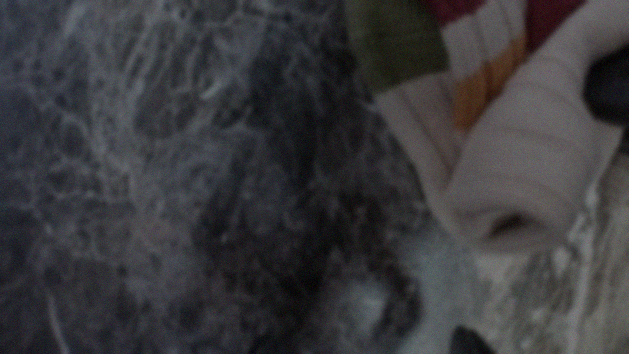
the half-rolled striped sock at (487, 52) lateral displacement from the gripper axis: 2.6 cm to the right.
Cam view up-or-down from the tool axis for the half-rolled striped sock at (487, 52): Up.
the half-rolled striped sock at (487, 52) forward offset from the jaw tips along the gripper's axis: 2.5 cm.
